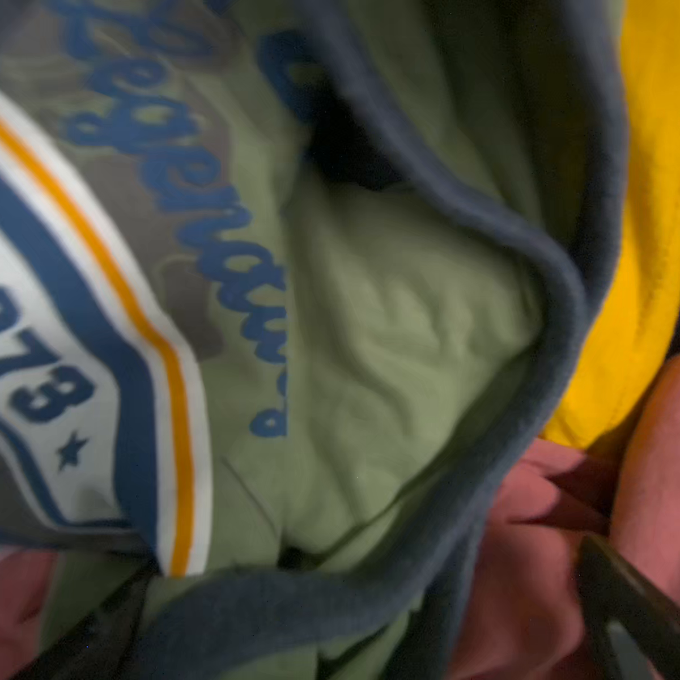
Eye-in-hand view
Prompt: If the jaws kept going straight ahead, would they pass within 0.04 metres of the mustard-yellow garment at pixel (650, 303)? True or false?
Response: false

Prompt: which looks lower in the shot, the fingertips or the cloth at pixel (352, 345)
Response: the fingertips

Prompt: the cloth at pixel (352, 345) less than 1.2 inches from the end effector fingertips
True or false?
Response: false

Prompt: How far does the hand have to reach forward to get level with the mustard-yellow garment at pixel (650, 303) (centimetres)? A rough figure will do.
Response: about 5 centimetres

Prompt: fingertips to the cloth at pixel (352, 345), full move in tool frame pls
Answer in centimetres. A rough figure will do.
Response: 1 centimetre left, then 5 centimetres up, then 1 centimetre forward

